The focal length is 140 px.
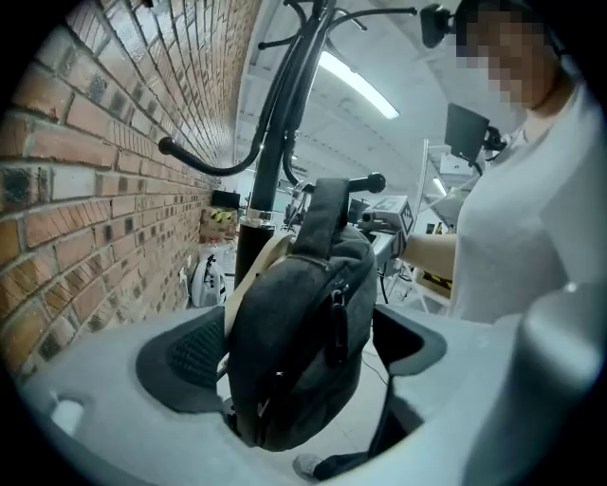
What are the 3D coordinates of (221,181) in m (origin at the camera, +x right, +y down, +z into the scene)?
(-1.398, -1.018, 2.149)

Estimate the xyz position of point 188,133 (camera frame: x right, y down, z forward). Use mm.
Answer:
(-609, -572, 524)

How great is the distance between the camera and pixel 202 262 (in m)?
1.073

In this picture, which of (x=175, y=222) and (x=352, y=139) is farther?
(x=352, y=139)

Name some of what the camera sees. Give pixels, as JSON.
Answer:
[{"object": "bag", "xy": [295, 342]}]

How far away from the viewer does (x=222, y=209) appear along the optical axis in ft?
5.207

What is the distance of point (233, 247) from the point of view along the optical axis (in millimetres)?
1838

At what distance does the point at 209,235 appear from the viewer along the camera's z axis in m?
1.442

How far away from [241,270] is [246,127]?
4228 mm

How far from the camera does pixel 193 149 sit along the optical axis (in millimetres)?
687

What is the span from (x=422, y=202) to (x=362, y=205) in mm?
2960

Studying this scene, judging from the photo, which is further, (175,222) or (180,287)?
(180,287)

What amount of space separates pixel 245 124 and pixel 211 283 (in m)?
3.731

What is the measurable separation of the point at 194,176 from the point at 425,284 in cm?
217.9

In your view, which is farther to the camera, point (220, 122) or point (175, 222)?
point (220, 122)

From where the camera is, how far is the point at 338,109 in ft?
6.199

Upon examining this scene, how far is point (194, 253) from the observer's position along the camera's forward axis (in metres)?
1.227

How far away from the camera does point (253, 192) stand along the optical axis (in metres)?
0.176
